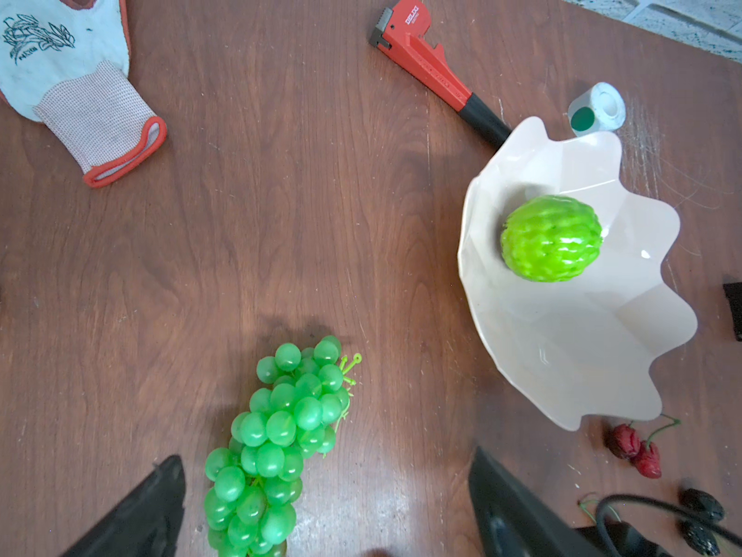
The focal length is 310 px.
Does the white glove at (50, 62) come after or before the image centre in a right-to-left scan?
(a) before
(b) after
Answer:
(b)
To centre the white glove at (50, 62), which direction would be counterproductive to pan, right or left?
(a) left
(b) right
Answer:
(b)
